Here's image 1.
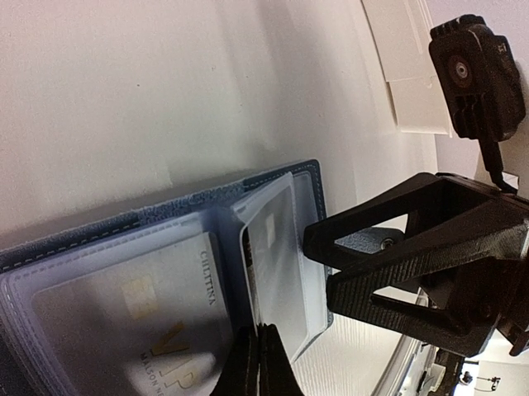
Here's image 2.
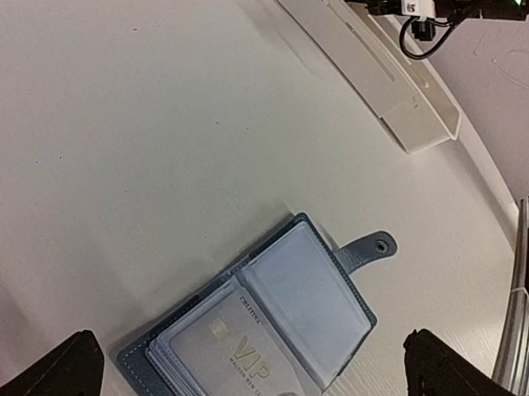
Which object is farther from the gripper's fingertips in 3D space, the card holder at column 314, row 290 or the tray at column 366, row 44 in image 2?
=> The tray
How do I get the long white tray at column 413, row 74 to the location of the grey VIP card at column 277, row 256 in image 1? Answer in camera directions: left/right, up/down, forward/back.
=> Left 153 mm / down 148 mm / back 129 mm
